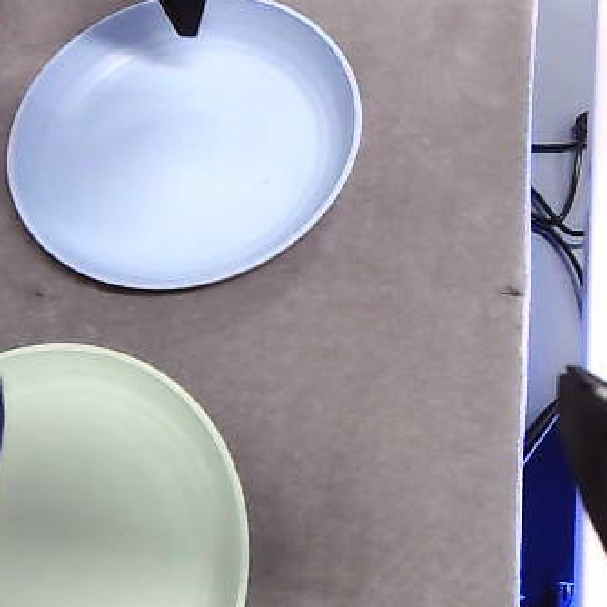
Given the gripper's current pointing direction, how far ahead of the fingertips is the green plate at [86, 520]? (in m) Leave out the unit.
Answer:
0.20
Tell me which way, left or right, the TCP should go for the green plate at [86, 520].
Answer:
left
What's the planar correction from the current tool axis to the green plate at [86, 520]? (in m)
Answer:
left by 0.09, down by 0.19
